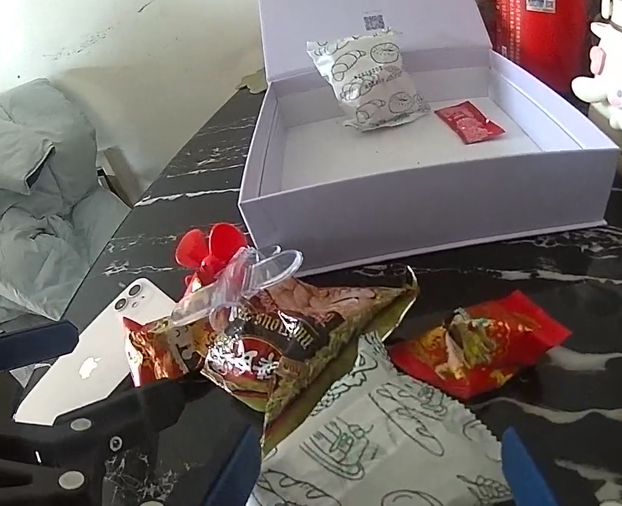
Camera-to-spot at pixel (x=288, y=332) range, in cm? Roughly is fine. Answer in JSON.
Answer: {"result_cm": 16}
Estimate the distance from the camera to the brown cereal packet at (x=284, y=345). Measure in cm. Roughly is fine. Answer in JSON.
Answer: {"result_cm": 15}
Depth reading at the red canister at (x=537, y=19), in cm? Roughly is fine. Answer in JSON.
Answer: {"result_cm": 32}
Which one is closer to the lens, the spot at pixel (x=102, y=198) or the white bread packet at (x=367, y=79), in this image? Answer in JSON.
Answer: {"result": "white bread packet at (x=367, y=79)"}
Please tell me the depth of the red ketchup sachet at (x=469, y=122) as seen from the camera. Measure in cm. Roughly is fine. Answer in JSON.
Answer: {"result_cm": 33}
